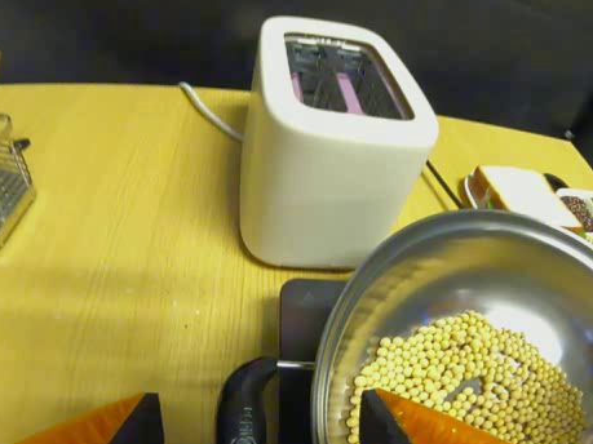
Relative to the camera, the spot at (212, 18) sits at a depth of 0.546 meters.
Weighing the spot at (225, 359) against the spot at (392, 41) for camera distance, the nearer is the spot at (225, 359).
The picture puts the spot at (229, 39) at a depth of 0.576 meters.
